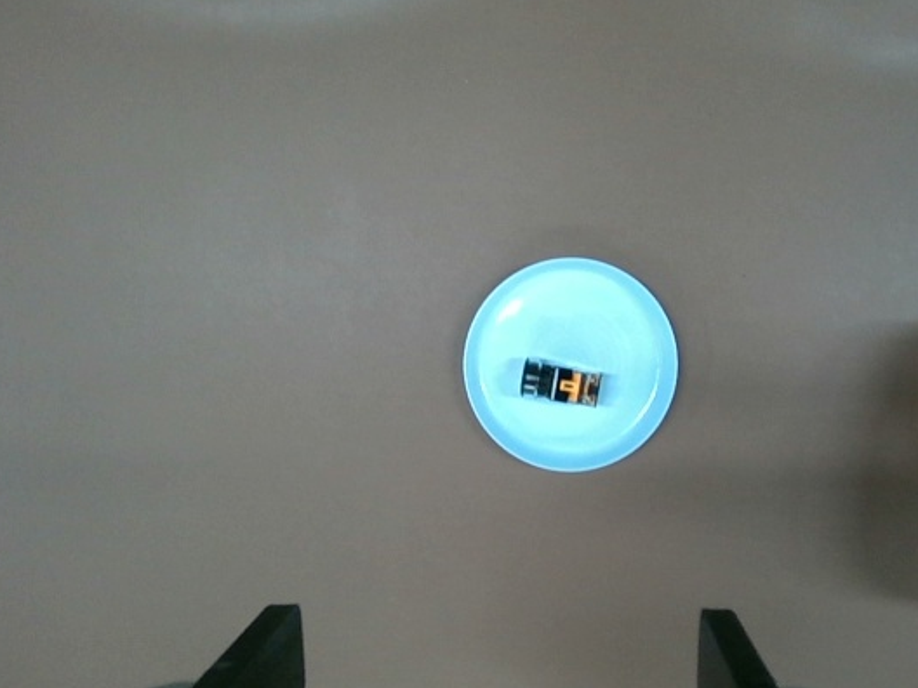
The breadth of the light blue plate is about 18.7 cm.
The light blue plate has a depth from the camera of 59.7 cm.
